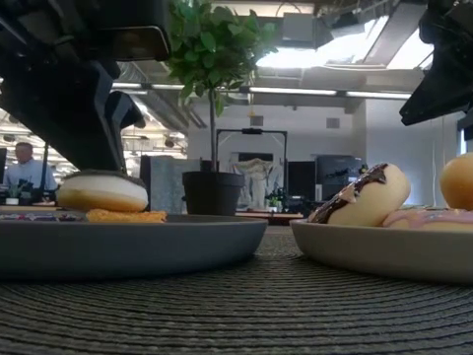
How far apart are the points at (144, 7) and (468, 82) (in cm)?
30.2
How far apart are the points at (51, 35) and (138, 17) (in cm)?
5.2
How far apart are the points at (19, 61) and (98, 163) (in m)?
0.068
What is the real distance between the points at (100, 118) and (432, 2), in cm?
35.9
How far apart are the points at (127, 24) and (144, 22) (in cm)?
1.1
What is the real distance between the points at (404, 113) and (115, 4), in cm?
29.8
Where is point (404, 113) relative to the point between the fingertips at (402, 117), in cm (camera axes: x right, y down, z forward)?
-0.5, -0.1, -1.8
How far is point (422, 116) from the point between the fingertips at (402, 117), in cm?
2.6
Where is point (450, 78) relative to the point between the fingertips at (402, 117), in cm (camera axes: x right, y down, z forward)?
3.6, -3.4, -4.2
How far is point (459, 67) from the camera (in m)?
0.321
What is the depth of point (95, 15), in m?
0.206
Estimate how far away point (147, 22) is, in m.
0.211
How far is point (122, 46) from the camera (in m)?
0.235
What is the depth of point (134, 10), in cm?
21.1
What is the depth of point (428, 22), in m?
0.366
